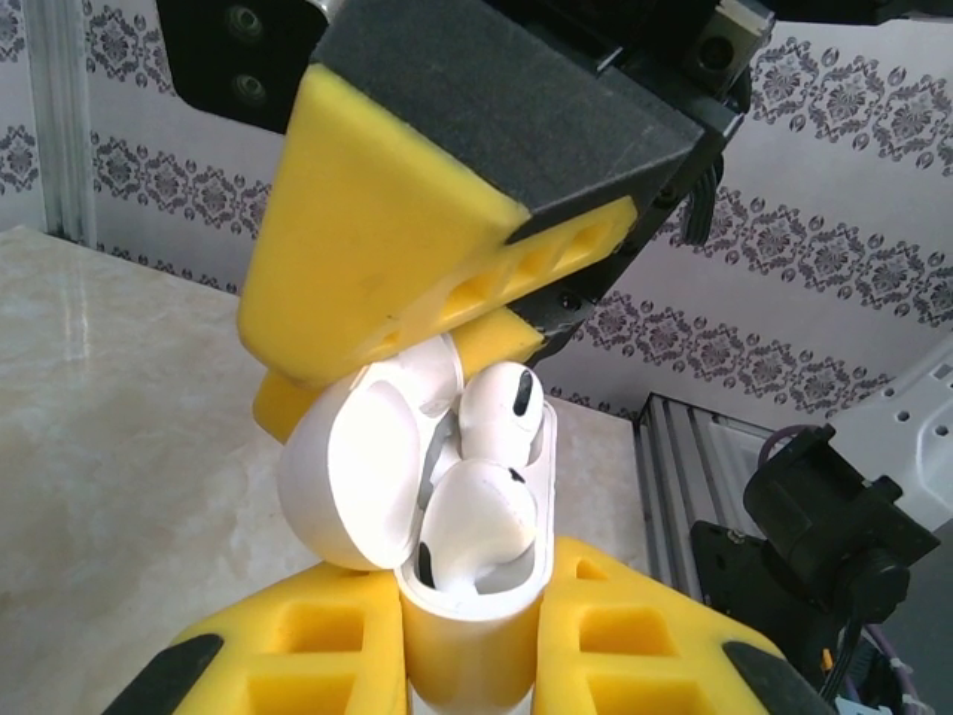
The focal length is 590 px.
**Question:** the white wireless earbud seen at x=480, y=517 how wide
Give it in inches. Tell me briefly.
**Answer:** Close to 0.6 in.

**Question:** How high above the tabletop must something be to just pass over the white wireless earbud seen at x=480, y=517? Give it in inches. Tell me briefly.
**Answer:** Its top is 10.1 in up.

